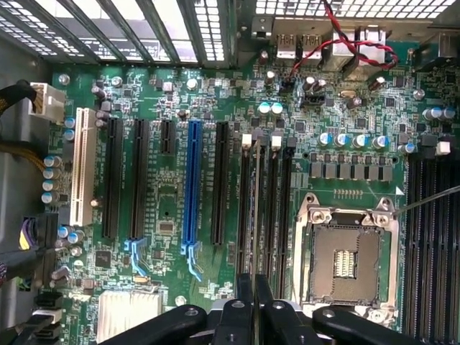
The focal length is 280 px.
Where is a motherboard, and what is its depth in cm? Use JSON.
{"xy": [192, 179], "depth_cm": 20.8}
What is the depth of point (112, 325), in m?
0.207
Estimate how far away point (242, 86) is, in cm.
21.6
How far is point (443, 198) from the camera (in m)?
0.207
